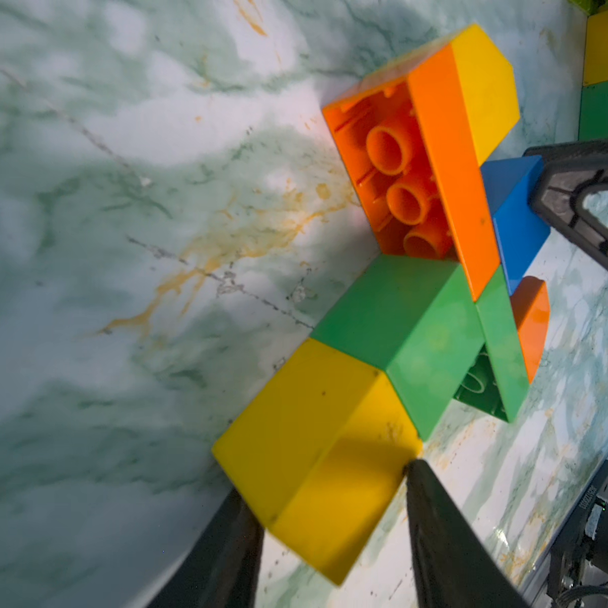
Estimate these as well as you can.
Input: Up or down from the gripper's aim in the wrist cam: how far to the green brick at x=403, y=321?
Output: Up 1.5 inches
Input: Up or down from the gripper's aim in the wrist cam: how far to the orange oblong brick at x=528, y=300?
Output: Up 0.9 inches
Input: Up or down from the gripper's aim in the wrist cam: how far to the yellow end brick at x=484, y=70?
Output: Up 3.8 inches
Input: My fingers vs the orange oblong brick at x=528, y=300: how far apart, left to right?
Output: Right 3.1 inches
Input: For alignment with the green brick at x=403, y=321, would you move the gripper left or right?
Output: Right
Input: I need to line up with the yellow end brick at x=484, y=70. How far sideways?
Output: Right 1.8 inches
